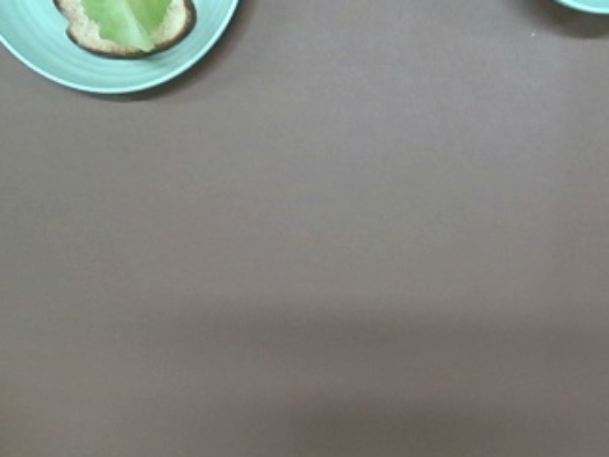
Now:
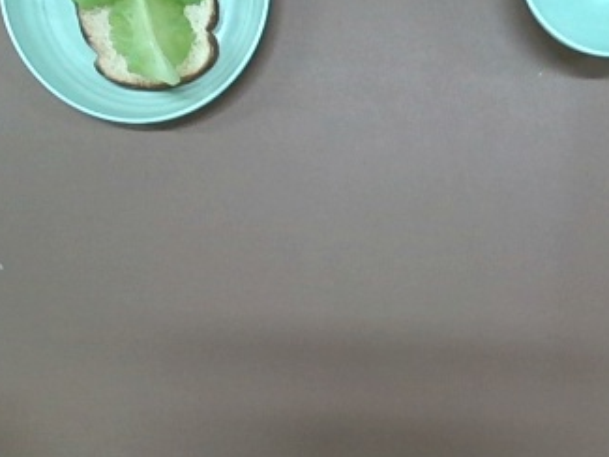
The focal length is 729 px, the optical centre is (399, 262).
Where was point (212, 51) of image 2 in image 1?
[189, 16]
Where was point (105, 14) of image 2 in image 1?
out of view
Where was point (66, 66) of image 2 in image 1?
[37, 34]
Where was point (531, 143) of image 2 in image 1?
[524, 107]
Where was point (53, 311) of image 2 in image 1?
[32, 291]
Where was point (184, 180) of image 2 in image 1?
[164, 152]
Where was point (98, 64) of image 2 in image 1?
[70, 32]
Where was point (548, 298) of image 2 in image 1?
[543, 269]
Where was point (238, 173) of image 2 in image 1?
[220, 144]
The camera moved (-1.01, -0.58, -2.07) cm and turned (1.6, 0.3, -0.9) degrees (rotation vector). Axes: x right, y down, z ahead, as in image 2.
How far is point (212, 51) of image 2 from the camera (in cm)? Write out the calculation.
Same point in image 1: (189, 16)
Lens distortion: small
Without the rotation = (189, 16) rotated by (-1.6, -0.3, 0.9) degrees = (190, 35)
Shift in x = 190 − 212 = -22 px
Pixels from centre = 190 − 399 = -209 px
Depth = (focal length × move right − pixels from centre × move ahead) ÷ shift = (729 × (-1.01) − (-209) × (-2.07)) ÷ (-22) = (-736.29 − 432.63) ÷ (-22) = -1168.92 ÷ (-22) = 53.1 cm
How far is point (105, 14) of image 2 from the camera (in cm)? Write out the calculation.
Same point in image 1: out of view, so can't triangulate
Estimated depth ≈ 52.8 cm
